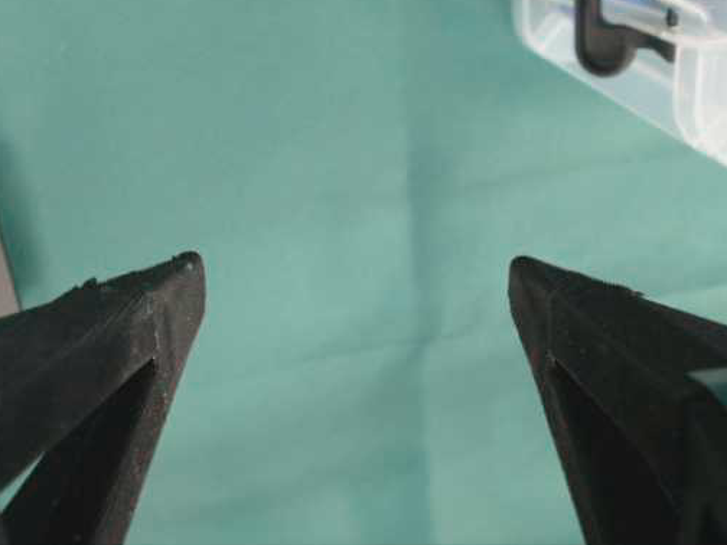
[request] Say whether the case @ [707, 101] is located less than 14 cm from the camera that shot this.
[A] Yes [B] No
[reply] [B]
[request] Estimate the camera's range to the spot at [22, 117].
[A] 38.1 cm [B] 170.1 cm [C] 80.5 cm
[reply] [A]
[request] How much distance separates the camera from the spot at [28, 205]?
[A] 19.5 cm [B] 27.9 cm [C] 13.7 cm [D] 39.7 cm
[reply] [D]
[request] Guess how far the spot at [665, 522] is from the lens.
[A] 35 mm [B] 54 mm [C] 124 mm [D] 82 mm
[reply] [C]
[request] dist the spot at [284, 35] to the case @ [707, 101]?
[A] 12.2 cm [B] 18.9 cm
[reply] [B]
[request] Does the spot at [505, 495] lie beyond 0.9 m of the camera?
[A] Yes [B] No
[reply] [B]
